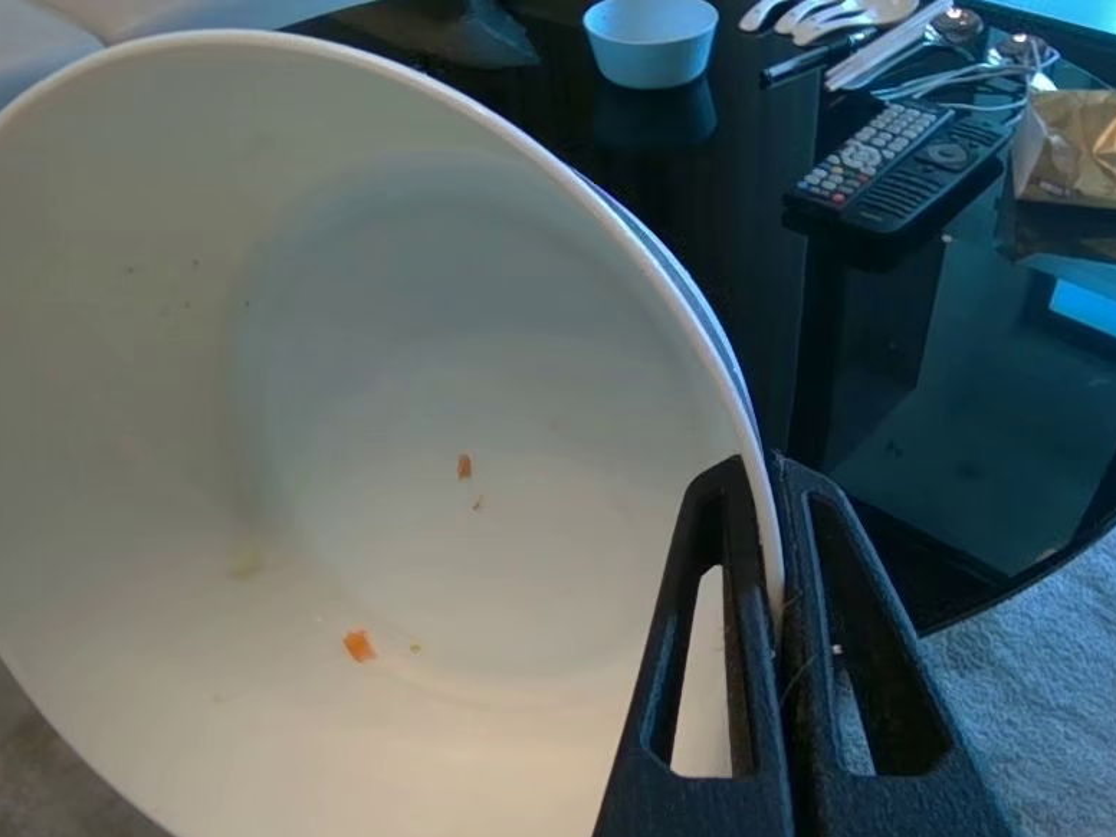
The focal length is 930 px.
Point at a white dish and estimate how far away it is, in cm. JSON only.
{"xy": [650, 48], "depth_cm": 80.1}
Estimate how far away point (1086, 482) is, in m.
0.515
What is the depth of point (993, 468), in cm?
52.4
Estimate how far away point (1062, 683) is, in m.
0.947
